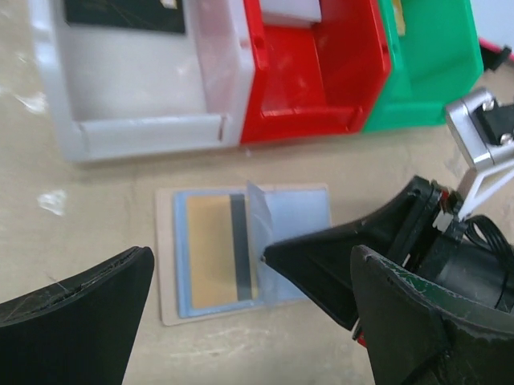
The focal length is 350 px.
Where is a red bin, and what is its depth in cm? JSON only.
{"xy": [323, 63], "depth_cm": 33.2}
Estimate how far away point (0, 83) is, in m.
0.226
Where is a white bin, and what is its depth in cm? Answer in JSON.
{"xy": [148, 90], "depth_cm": 26.6}
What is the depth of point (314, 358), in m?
0.314
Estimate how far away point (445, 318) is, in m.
0.073
